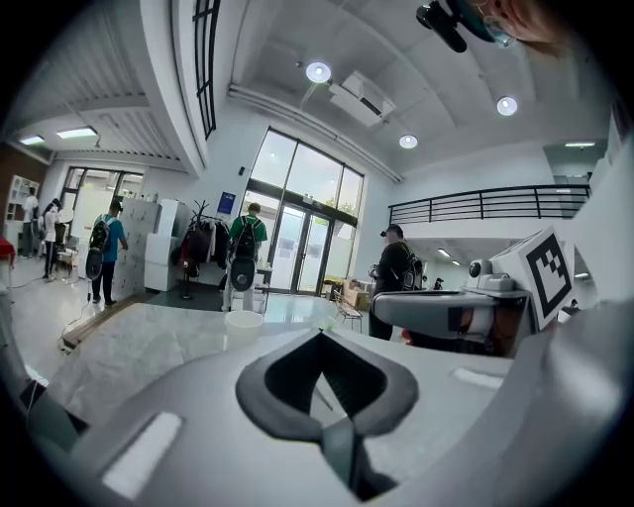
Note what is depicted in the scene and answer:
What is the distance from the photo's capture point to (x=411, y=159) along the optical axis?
4.32m

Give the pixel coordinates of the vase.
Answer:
[244, 322]

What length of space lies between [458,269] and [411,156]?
442.2 cm

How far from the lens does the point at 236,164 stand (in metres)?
2.84

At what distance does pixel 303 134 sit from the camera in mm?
3525

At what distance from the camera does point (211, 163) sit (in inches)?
100.92

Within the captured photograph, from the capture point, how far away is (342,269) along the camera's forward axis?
15.215ft

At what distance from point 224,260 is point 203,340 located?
2.65m

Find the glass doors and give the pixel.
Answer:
(288, 248)

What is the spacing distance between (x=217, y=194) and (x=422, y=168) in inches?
241.57

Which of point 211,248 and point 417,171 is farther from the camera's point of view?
point 417,171

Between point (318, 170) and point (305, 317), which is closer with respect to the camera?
point (305, 317)

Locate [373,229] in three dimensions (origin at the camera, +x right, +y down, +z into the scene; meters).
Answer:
(1.851, -0.882, 4.805)

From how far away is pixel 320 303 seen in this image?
3735 mm

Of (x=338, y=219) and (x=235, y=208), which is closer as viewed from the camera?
(x=235, y=208)

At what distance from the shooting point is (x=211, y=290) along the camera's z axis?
2705mm

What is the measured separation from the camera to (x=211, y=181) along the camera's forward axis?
2.62 metres

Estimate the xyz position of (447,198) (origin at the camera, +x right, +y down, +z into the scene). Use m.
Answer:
(3.738, -1.662, 3.405)

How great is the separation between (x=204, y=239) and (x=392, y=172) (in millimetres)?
5780
